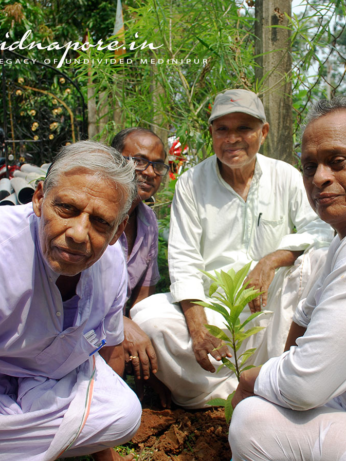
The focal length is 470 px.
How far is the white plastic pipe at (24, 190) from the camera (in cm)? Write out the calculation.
Edge pixels: (15, 177), (25, 204)
Actual span ≈ 21.5 cm
Apparent span = √((25 − 15)² + (204 − 177)²) = 29 px
Distance = focal length × actual span / apparent span = 470 × 21.5 / 29 = 348.4 cm
